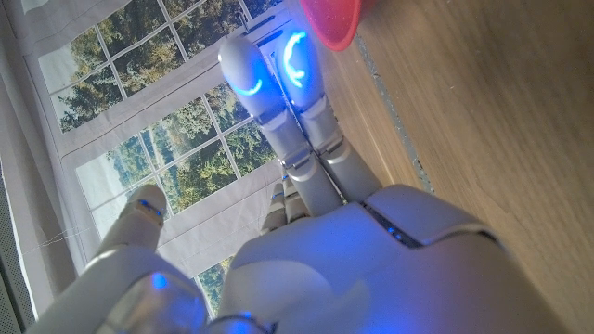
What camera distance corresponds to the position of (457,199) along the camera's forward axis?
0.204 meters

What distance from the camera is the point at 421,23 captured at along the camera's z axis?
0.516ft

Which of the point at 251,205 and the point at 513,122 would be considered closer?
the point at 513,122

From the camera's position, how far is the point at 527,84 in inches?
4.32

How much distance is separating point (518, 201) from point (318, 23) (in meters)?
0.218

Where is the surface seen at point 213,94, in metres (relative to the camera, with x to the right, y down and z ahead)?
(-0.205, -0.187, 0.544)

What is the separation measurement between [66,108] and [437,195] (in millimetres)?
884

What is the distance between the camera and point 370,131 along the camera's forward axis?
34.2 centimetres

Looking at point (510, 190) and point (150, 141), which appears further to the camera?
point (150, 141)

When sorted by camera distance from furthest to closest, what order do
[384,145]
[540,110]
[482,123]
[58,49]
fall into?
[58,49], [384,145], [482,123], [540,110]

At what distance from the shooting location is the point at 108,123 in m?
0.565

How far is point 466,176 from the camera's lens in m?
0.180

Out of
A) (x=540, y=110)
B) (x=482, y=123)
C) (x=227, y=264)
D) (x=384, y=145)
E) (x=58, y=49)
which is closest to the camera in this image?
(x=540, y=110)

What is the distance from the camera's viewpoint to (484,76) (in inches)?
5.08

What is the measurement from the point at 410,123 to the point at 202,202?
1.577ft

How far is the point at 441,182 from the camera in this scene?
21.7cm

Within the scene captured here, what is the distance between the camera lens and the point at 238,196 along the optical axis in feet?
1.710

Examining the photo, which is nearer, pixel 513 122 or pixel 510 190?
pixel 513 122

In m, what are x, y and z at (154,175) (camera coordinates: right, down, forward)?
(-0.359, 0.010, 0.542)

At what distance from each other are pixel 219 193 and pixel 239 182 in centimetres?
5.8

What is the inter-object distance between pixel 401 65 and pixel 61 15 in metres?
0.932

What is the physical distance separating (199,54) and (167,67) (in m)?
0.093

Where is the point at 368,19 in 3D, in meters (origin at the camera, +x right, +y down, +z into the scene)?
(0.080, -0.148, 0.218)
